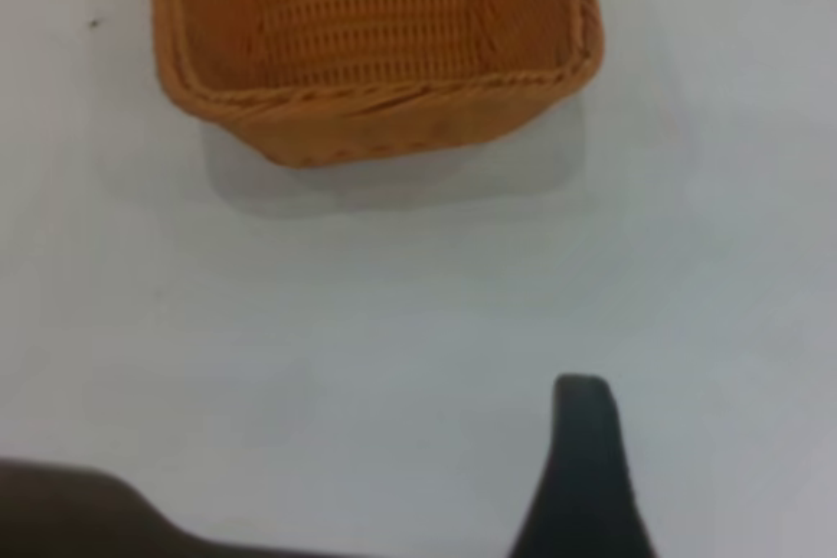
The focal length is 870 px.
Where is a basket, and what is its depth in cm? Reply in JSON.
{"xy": [350, 13], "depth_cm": 49.4}
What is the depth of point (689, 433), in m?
0.419
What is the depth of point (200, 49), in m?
0.400
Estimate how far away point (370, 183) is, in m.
0.468
